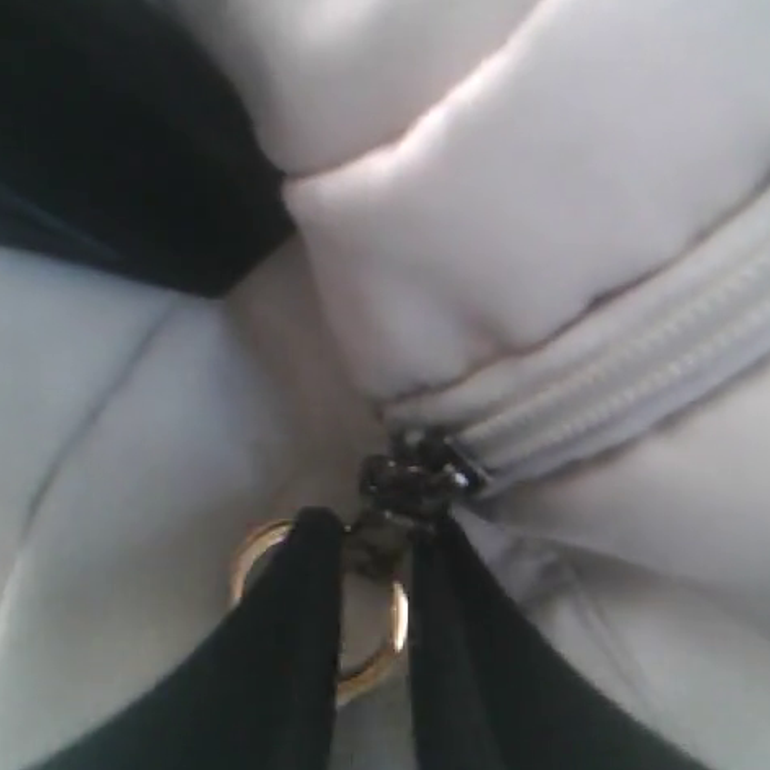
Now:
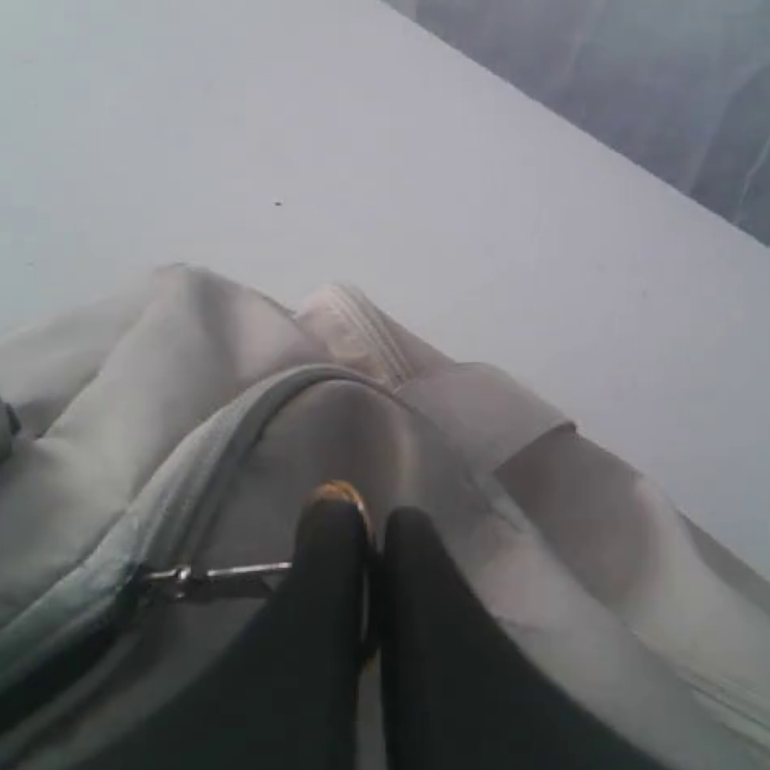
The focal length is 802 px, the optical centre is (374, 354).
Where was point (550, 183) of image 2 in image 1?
out of view
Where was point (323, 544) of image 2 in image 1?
on the gripper
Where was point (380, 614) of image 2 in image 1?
on the gripper
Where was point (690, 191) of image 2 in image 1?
out of view
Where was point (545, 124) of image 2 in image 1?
out of view
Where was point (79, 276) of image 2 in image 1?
out of view
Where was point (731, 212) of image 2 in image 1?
out of view
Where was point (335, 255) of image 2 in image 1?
out of view
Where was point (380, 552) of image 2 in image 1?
on the gripper
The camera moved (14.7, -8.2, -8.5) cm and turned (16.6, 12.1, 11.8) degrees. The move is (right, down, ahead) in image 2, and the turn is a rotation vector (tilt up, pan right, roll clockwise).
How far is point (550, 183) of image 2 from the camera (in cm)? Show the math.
In image 1: out of view, so can't triangulate
Depth ≈ 49.7 cm
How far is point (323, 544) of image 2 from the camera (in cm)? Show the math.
In image 1: it moves with the camera, so can't triangulate
Depth ≈ 10.2 cm
